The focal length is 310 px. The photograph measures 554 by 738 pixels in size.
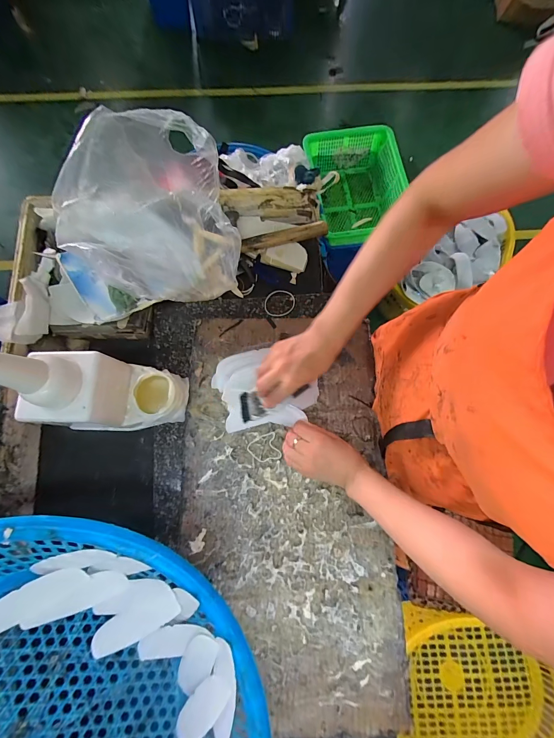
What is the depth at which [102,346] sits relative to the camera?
1.895 ft

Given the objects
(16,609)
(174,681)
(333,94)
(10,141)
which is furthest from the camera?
(333,94)

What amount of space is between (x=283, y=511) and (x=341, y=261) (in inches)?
31.55

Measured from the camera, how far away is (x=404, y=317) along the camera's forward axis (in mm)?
472

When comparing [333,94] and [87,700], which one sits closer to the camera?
[87,700]

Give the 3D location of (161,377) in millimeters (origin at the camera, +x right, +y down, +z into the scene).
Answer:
(-191, 14, 513)

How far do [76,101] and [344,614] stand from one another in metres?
2.267

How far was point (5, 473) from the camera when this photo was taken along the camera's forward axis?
0.450 m

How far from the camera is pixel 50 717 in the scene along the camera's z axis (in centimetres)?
37.6

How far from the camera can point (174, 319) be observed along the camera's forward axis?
574 mm

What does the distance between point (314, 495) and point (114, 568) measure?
29.1cm

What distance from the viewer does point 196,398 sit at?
533mm

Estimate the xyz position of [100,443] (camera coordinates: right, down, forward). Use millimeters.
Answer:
(-305, 129, 535)

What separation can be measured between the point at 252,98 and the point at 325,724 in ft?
7.392

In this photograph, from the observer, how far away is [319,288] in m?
0.617

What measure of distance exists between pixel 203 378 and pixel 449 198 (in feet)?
1.395

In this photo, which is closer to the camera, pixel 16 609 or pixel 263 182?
pixel 16 609

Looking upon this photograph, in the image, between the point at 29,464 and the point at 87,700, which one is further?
the point at 29,464

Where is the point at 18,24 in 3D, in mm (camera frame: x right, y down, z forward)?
(-1402, -1866, 1675)

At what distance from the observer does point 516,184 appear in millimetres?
254

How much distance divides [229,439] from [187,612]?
23.0 centimetres

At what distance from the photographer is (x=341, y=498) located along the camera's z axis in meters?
0.498

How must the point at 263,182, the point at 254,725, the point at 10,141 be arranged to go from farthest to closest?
the point at 10,141
the point at 263,182
the point at 254,725
